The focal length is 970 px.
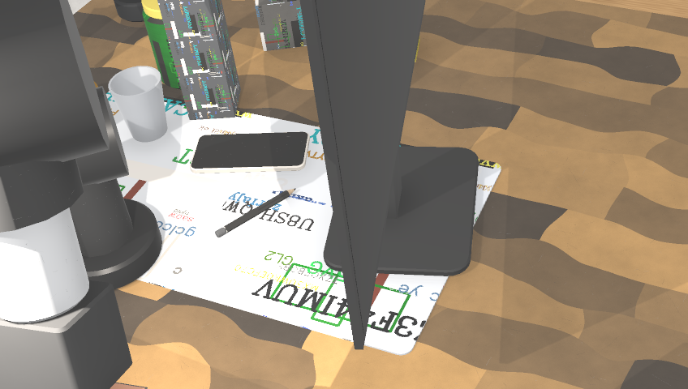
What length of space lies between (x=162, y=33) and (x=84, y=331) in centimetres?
85.3

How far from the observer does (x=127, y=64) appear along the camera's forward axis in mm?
1488

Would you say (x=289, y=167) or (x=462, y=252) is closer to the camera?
(x=462, y=252)

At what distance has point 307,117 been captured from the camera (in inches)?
52.66

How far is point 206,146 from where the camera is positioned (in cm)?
129.7

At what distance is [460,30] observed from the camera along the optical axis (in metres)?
1.460

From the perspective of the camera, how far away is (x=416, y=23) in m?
1.212

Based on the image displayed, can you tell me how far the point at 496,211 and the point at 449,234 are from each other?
0.076 metres

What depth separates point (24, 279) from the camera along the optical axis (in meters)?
0.539

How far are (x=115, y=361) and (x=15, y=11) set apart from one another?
224 mm

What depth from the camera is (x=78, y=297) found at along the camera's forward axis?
563 mm

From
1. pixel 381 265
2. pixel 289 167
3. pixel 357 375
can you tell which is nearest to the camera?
pixel 357 375

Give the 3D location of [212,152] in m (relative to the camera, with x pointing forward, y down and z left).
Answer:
(1.285, -0.056, 0.174)

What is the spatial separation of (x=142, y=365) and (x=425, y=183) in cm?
40.3

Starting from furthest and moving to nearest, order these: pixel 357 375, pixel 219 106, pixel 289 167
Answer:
pixel 219 106, pixel 289 167, pixel 357 375

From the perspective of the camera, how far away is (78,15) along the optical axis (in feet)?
5.304

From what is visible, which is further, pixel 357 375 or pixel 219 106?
pixel 219 106

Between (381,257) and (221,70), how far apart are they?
0.372 m

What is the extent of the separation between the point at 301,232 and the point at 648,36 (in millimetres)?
608

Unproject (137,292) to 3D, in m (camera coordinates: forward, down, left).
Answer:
(1.122, 0.114, 0.240)

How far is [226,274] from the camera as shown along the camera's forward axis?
3.693 feet

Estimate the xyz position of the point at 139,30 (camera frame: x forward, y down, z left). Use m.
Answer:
(1.560, -0.265, 0.329)
